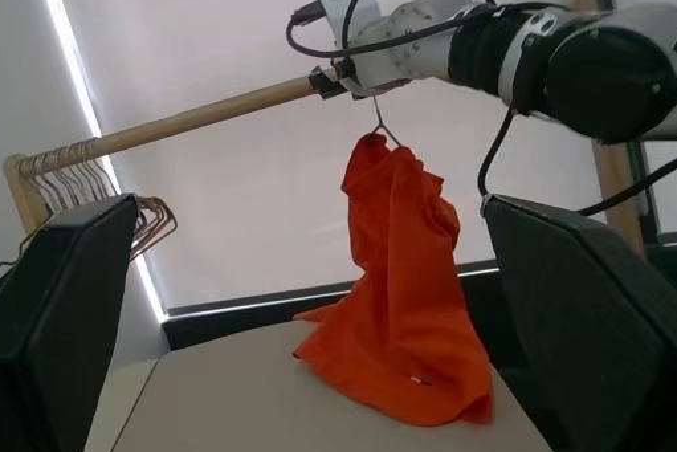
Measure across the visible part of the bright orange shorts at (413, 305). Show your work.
Real span ≈ 21.8 cm
Edges: (378, 410), (449, 203)
Span in the image = √((449 - 378)² + (410 - 203)²) = 219 px
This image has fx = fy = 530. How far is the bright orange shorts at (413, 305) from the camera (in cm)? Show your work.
Distance from the camera = focal length × real span / span in the image = 530 × 21.8 / 219 = 52.8 cm
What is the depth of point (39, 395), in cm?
6.5
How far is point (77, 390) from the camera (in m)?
0.074
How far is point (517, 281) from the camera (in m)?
0.097
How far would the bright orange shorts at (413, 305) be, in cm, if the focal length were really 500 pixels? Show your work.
Distance from the camera = focal length × real span / span in the image = 500 × 21.8 / 219 = 49.8 cm
